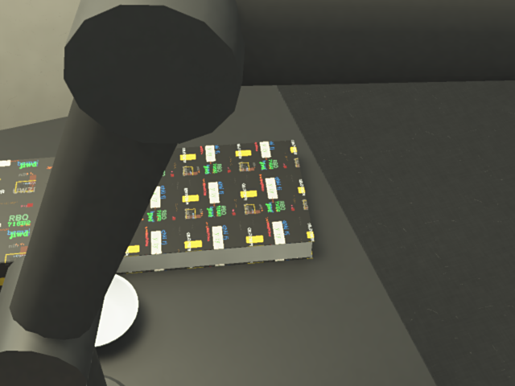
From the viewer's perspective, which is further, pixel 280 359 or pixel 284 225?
pixel 284 225

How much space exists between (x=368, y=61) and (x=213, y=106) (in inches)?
3.13

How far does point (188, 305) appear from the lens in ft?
2.41

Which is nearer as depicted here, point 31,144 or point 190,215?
point 190,215

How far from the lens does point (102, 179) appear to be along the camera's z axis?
35.3 cm

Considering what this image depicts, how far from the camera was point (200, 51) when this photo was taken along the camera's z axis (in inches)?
11.07

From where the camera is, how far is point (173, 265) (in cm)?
76.1

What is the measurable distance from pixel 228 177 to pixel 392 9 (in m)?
0.50

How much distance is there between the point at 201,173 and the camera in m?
0.82

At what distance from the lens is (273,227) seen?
0.76m

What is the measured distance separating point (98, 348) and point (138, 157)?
1.331 feet

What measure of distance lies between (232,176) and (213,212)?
0.183 ft

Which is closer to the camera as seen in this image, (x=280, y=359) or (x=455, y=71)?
(x=455, y=71)

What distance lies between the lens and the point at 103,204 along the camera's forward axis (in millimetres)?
367

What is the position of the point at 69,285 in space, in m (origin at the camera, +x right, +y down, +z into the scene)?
(-0.107, 0.053, 0.420)

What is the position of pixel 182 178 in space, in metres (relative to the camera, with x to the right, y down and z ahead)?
(-0.083, -0.016, 0.811)

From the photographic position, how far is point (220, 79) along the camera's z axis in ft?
0.95
